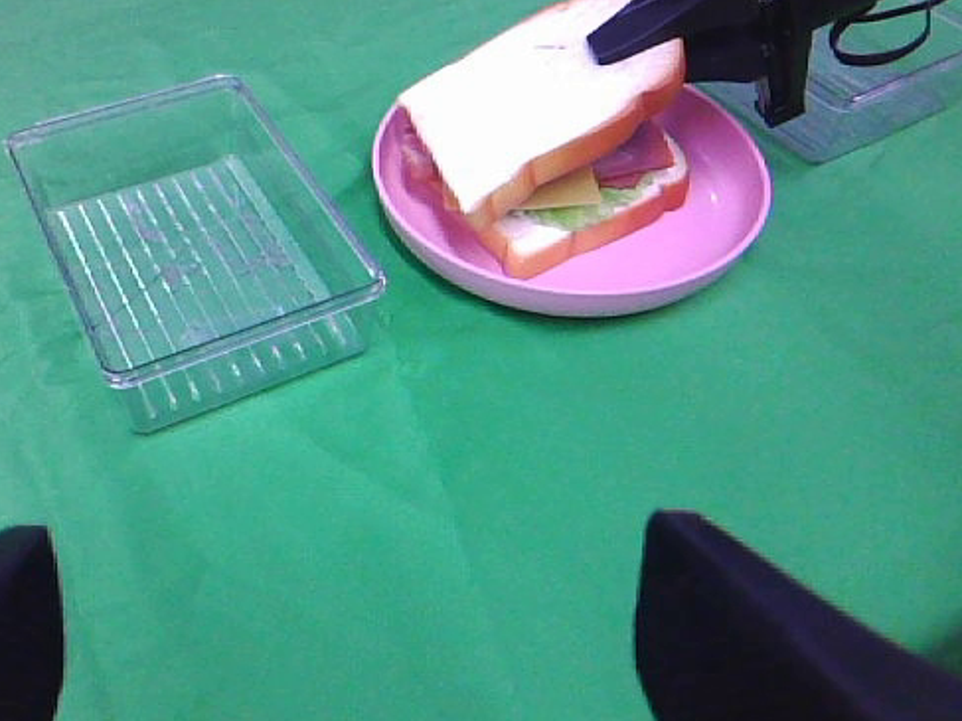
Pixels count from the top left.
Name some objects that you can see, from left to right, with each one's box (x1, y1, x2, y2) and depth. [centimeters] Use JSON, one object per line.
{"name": "clear plastic container", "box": [6, 75, 385, 433], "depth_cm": 51.7}
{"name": "pink plate", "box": [373, 87, 770, 316], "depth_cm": 51.7}

